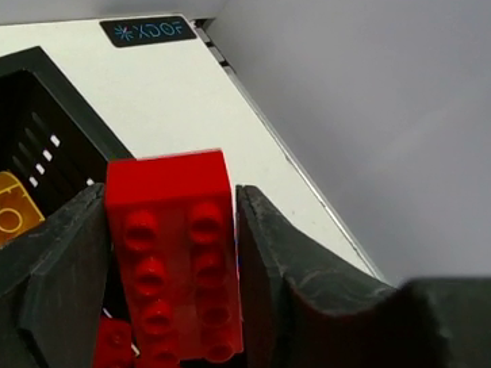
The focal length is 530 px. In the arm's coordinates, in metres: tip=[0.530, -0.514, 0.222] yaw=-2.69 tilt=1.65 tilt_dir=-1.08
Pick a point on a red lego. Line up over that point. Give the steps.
Red lego: pixel (169, 202)
Where the gripper would land: (172, 196)
Offset right in the image ≈ -0.007 m
Offset up in the image ≈ -0.015 m
Image right, in the arm's axes = (cos(yaw), sin(yaw)) = (cos(-2.69), sin(-2.69)) = (-0.900, -0.436)
Image up, in the arm's axes = (-sin(yaw), cos(yaw)) = (0.436, -0.900)
Move = offset right · image right + offset up · image up = -0.007 · (-0.900, -0.436) + (-0.015) · (0.436, -0.900) = (0.000, 0.017) m
New position = tip + move = (0.530, -0.514) + (0.000, 0.017) = (0.530, -0.497) m
Length of the move = √(0.000² + 0.017²) = 0.017 m
Lined up before moving (within 0.02 m)? 0.017 < 0.02, so yes
